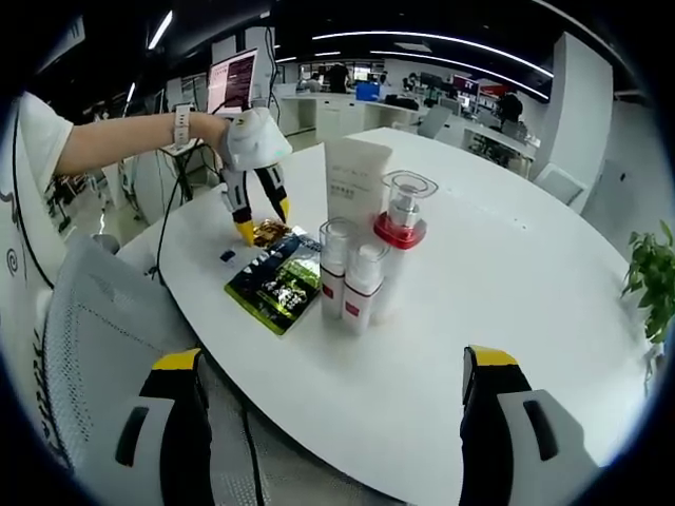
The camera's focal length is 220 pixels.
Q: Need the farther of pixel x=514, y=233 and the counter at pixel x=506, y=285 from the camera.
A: pixel x=514, y=233
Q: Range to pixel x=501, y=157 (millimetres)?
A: 2330
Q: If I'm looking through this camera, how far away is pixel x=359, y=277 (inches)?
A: 6.9
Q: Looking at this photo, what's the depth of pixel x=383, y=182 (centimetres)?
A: 15.5
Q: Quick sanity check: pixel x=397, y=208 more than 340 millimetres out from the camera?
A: No
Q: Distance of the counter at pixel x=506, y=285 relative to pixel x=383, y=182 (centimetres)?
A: 29.6
